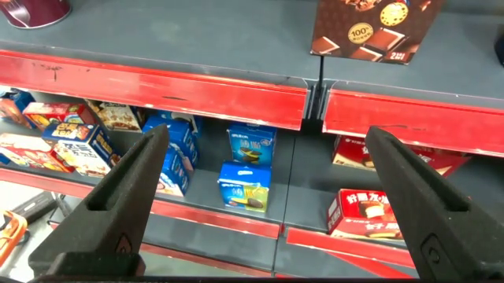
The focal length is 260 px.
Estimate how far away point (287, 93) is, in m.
0.23
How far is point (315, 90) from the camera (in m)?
0.23
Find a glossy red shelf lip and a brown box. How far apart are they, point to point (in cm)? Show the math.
Glossy red shelf lip: at (431, 124), depth ≈ 21.5 cm
Brown box: at (368, 30), depth ≈ 20.9 cm
Gap across the image ≈ 9.5 cm
Depth gap = 21.5 - 20.9 = 0.6 cm
Straight-line distance = √(gap across the image² + depth gap²) = √(9.5² + 0.6²) = 9.5 cm
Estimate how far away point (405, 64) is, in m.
0.23
